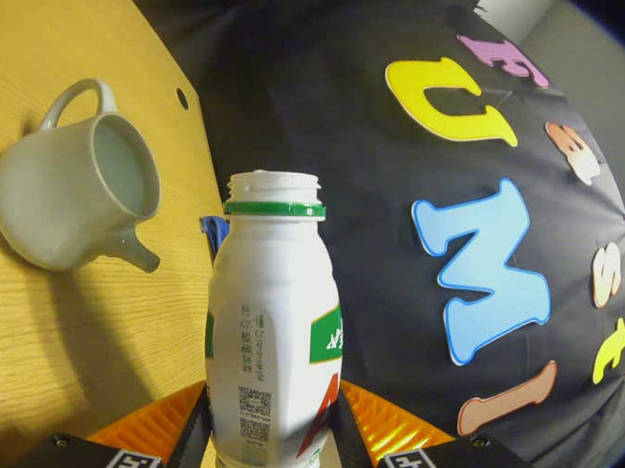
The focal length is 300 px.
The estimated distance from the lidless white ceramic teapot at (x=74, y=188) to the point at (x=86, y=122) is 3.3 cm.
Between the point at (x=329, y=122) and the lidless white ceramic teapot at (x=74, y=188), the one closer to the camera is the lidless white ceramic teapot at (x=74, y=188).
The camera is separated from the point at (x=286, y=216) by 9.3 cm.
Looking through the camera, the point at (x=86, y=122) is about 8.7 cm away.
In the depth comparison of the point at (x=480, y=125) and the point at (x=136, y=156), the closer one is the point at (x=136, y=156).
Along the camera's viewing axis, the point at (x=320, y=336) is 9.5 cm out.
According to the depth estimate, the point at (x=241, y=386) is 8.7 cm from the camera.
